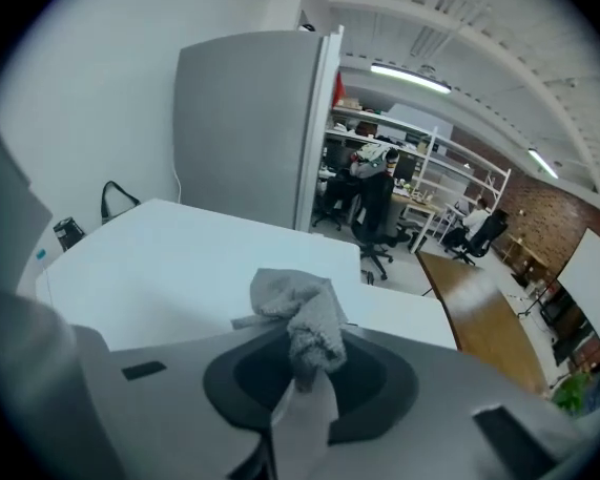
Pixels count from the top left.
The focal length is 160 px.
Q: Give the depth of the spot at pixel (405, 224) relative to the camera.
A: Approximately 1.50 m
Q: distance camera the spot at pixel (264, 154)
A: Approximately 0.51 m
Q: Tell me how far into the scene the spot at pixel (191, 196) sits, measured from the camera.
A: Approximately 0.65 m
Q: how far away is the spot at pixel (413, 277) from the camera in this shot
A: Approximately 1.80 m
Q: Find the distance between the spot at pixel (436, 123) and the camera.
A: Approximately 2.17 m
